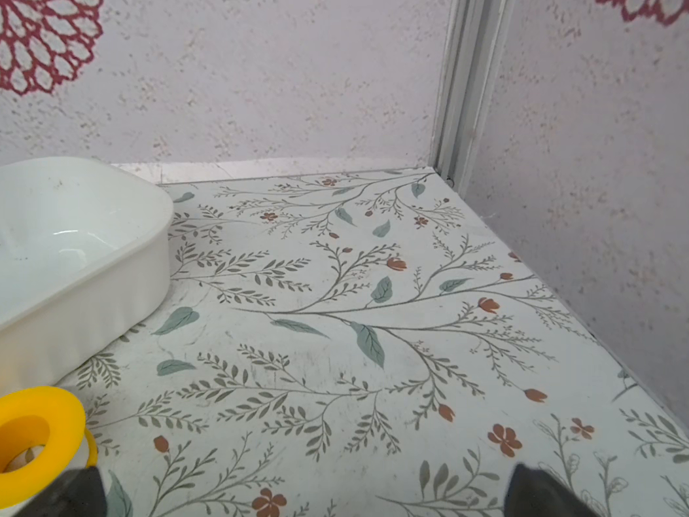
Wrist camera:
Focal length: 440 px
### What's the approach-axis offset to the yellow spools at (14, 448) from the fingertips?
3.5 inches

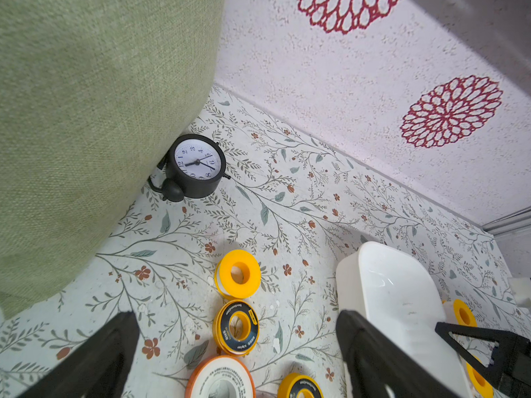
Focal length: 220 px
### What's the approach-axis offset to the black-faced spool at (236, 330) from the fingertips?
4.6 inches

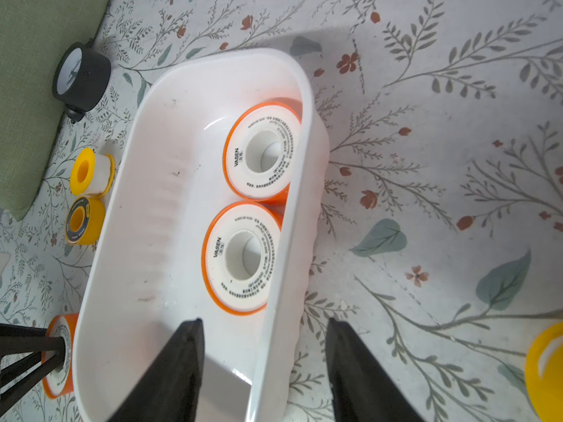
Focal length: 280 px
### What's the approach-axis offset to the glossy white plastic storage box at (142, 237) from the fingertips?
5.3 inches

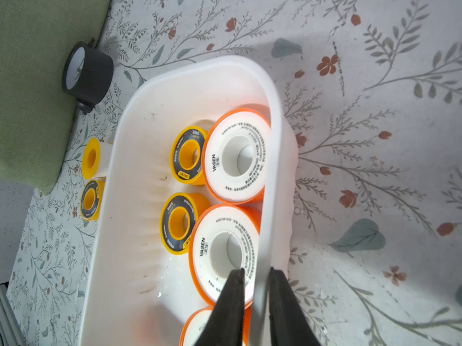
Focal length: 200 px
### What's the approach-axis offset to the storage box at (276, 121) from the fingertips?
1.6 inches

